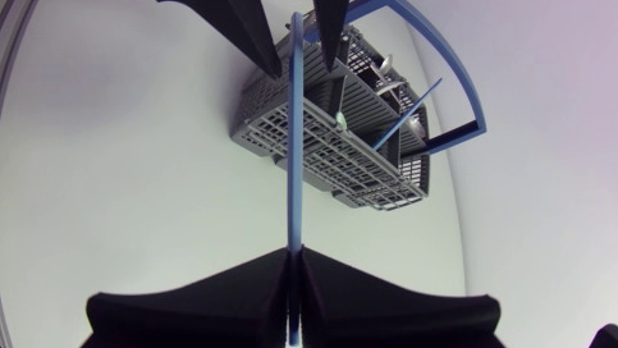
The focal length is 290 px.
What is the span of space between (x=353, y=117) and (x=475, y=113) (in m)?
0.145

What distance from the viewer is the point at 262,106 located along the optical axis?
26.0cm

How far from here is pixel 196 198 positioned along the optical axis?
0.269 metres

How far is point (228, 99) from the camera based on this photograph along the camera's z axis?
318mm

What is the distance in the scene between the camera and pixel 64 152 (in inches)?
7.42

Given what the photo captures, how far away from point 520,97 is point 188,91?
73.6 centimetres

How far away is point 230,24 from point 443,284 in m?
0.653

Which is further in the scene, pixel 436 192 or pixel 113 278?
pixel 436 192

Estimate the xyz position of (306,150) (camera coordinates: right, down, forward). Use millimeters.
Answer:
(-2, -23, 285)

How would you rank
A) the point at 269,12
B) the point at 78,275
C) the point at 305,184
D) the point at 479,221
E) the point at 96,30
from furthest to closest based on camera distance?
1. the point at 479,221
2. the point at 269,12
3. the point at 305,184
4. the point at 96,30
5. the point at 78,275

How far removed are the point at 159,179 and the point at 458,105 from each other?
0.751 metres

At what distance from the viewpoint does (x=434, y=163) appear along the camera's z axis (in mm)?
659

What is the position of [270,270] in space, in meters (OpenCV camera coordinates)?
(-0.010, 0.025, 0.072)

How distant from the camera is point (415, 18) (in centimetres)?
20.1

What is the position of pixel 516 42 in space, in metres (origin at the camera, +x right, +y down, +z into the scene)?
(0.550, -0.346, 0.566)

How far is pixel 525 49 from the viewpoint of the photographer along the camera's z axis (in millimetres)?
550

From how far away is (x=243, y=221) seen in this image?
0.978ft

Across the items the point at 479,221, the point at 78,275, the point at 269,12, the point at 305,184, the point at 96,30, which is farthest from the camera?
the point at 479,221

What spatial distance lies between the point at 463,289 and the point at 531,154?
1.296 ft

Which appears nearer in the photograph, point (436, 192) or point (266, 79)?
point (266, 79)

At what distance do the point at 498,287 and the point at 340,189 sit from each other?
0.593m

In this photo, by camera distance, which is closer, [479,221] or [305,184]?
[305,184]

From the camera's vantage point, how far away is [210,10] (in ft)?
0.360
